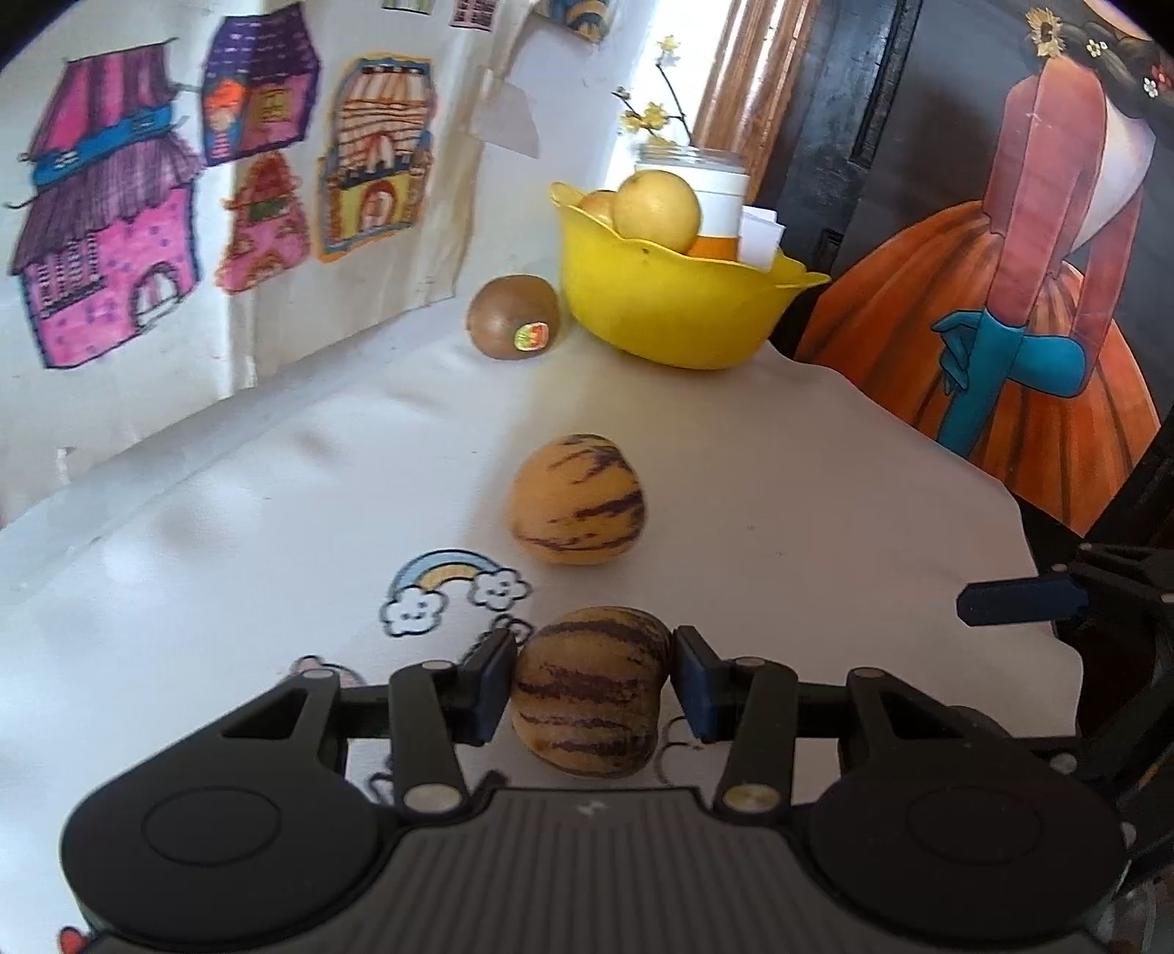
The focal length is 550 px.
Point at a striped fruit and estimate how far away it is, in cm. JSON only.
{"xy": [577, 501], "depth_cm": 19.5}
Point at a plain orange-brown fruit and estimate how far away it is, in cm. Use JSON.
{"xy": [654, 207], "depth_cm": 28.1}
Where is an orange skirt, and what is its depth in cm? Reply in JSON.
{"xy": [890, 303], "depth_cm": 60.5}
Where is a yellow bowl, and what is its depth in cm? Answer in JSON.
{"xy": [674, 310], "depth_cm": 33.6}
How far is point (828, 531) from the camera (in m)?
0.29
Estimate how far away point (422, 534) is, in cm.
21.6
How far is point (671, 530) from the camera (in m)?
0.26
